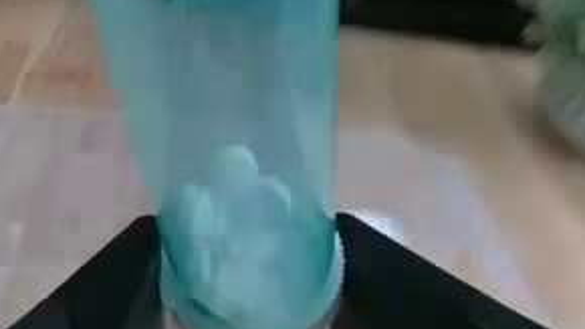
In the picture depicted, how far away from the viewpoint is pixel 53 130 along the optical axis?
0.321m

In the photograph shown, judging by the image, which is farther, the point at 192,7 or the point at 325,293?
the point at 325,293

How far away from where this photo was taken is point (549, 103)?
0.433m

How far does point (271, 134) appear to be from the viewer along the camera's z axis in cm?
8.1

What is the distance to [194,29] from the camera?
71 millimetres

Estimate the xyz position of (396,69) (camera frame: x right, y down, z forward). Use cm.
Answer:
(6.9, -6.6, 46.6)

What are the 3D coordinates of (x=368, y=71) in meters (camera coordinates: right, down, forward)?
(0.049, -0.063, 0.456)

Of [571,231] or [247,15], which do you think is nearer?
[247,15]

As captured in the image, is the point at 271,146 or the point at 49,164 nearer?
the point at 271,146

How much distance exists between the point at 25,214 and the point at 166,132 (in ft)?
0.720

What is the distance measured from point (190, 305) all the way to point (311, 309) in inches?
0.70

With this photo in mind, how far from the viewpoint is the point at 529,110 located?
0.466 metres

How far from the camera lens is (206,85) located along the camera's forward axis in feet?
0.248

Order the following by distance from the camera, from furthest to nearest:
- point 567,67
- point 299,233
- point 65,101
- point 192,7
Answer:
point 567,67, point 65,101, point 299,233, point 192,7

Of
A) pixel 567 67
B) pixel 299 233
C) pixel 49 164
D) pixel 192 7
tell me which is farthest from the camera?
pixel 567 67

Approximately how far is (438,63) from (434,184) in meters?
0.139

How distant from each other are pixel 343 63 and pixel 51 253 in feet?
0.847

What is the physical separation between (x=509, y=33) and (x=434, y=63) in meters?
0.082

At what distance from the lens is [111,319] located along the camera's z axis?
2.69 inches

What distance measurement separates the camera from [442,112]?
0.438 meters

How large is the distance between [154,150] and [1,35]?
354 millimetres

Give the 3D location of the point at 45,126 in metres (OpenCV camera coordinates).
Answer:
(-0.127, -0.020, 0.323)

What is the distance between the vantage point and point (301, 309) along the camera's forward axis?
98 mm
